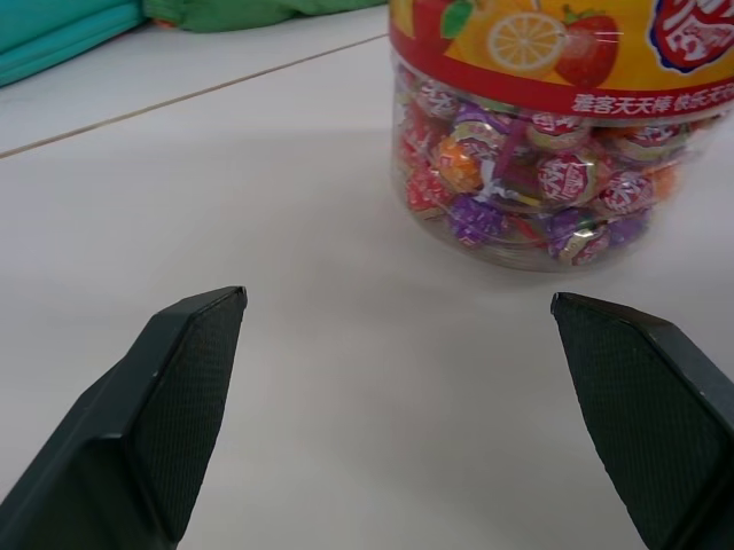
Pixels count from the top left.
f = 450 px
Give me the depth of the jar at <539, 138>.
Somewhere near 147 mm.
